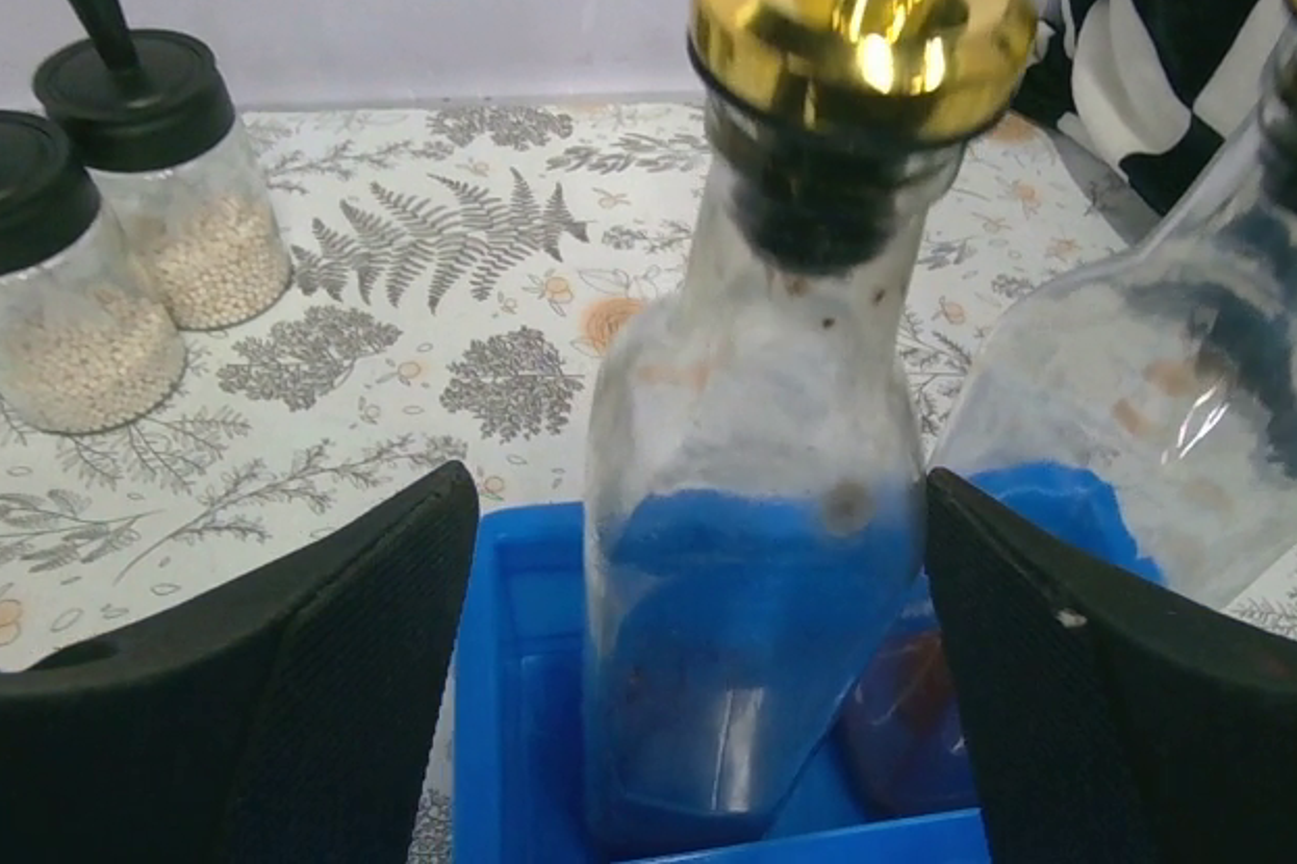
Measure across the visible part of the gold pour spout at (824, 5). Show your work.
Actual size ~ 3.4 cm
Edges: (694, 5), (1031, 5)
Size in the image = 1031 - 694 = 337 px
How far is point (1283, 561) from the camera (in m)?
0.365
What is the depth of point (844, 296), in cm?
10.7
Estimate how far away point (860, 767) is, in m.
0.280
